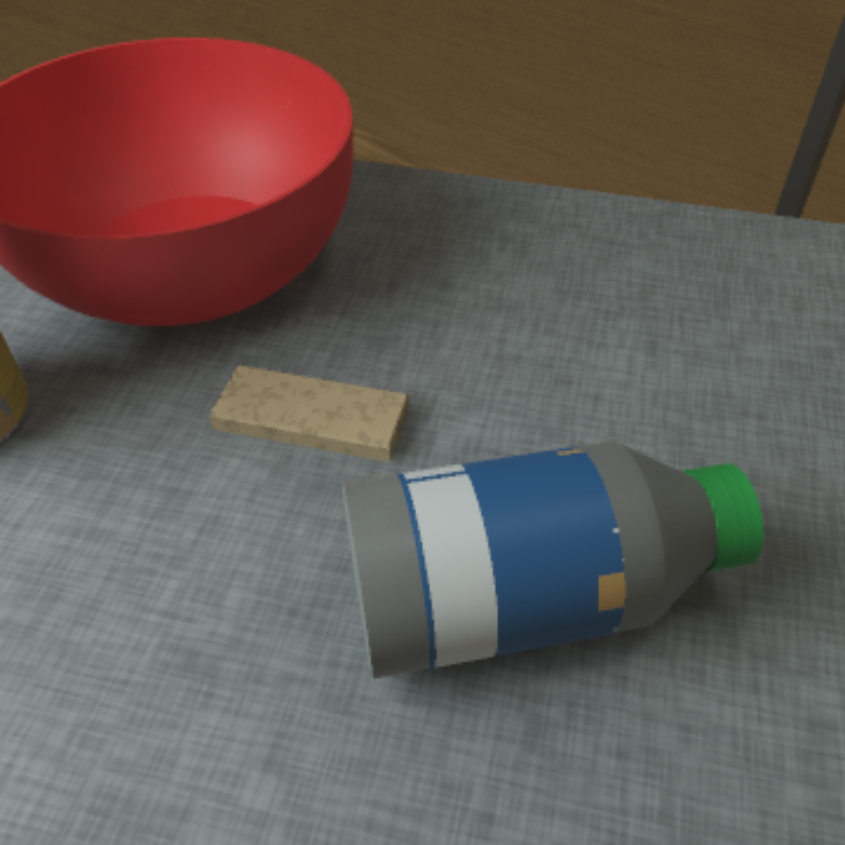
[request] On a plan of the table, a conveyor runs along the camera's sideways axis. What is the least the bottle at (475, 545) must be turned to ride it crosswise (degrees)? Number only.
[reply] 79
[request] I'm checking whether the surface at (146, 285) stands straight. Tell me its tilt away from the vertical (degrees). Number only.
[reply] 10
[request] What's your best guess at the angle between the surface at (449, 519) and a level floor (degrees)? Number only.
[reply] 9
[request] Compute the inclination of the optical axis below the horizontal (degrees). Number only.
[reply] 47
